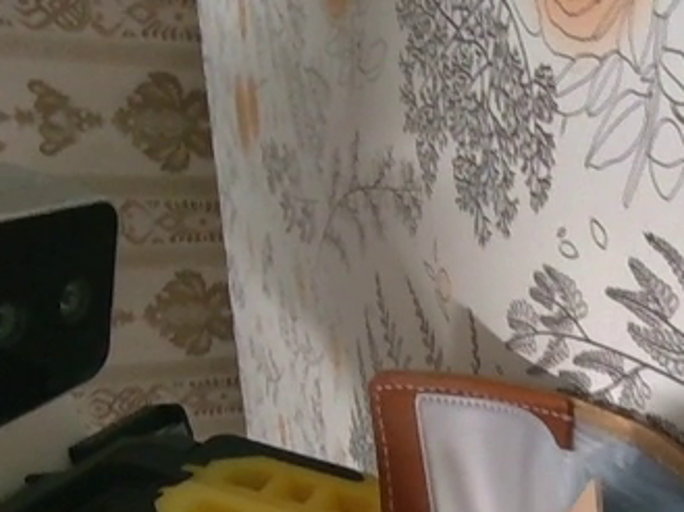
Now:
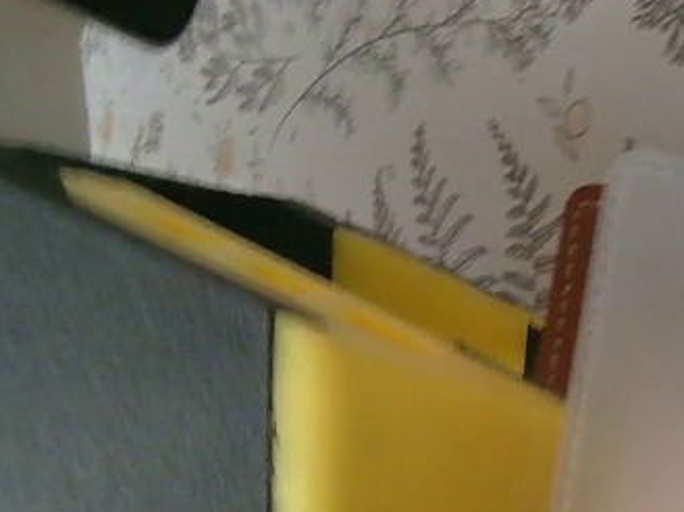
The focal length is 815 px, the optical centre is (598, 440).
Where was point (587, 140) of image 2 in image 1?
[450, 305]
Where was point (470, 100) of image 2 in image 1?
[395, 257]
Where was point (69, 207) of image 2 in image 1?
moved
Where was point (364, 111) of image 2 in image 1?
[351, 255]
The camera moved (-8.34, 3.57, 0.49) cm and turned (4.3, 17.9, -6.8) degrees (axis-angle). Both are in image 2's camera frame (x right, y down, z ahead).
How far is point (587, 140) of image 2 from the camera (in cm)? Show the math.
Match in image 1: (450, 305)
Lens distortion: small
Corrected for the turn = (450, 305) rotated by (-4.3, -17.9, 6.8) degrees = (181, 322)
Shift in x = 181 - 587 = -406 px
Pixels from centre = 181 - 598 = -417 px
Depth = (focal length * move right - pixels from centre * move ahead) / shift = (815 * (-8.34) - (-417) * 0.49) / (-406) = (-6797.1 - (-204.33)) / (-406) = -6592.77 / (-406) = 16.2 cm
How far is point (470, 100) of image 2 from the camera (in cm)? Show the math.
Match in image 1: (395, 257)
Lens distortion: small
Corrected for the turn = (395, 257) rotated by (-4.3, -17.9, 6.8) degrees = (122, 259)
Shift in x = 122 - 470 = -348 px
Pixels from centre = 122 - 598 = -476 px
Depth = (focal length * move right - pixels from centre * move ahead) / shift = (815 * (-8.34) - (-476) * 0.49) / (-348) = (-6797.1 - (-233.24)) / (-348) = -6563.86 / (-348) = 18.9 cm
